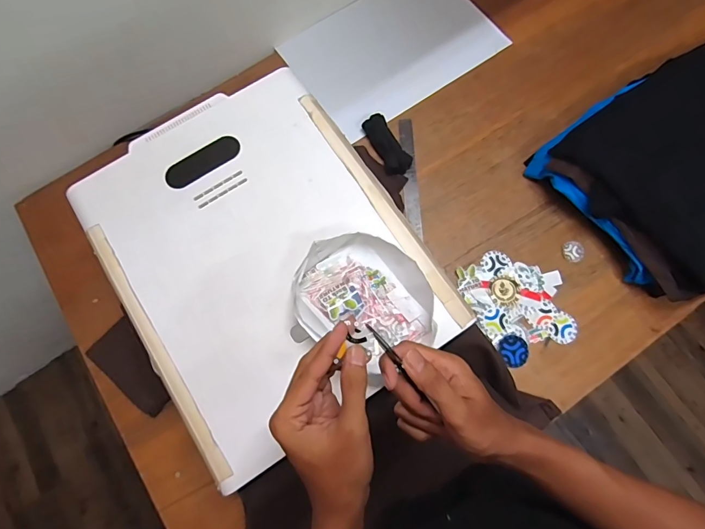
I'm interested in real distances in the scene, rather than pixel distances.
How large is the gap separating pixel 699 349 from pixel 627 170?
1143 millimetres

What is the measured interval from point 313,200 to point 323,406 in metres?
0.338

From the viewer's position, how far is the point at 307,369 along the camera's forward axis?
12.96 inches

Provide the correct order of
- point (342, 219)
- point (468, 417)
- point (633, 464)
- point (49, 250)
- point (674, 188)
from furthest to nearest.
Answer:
point (633, 464), point (49, 250), point (674, 188), point (342, 219), point (468, 417)

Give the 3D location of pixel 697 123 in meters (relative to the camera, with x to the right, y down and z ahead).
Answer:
(0.613, -0.250, 0.738)

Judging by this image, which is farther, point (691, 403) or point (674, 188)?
point (691, 403)

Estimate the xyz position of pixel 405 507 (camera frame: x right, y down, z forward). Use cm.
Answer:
(7.8, 35.7, 60.8)

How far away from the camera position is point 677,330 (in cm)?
143.2

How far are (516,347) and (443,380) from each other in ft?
1.397

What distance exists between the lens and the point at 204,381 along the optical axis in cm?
54.8

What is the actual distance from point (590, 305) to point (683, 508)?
1.421 ft

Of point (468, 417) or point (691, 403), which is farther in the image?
point (691, 403)

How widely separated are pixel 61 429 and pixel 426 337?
154.1cm

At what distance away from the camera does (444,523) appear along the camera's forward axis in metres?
0.448

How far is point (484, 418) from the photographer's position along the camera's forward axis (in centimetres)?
33.9

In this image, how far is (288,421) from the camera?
32.1cm

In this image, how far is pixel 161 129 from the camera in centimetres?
66.2

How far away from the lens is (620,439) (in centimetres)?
138.3

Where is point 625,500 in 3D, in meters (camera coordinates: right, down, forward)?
(0.226, 0.195, 0.343)

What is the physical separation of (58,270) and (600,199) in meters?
0.986

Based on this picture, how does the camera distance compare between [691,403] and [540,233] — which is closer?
[540,233]

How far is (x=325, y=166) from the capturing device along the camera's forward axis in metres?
0.624

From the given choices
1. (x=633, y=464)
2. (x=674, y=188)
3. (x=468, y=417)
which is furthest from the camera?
(x=633, y=464)
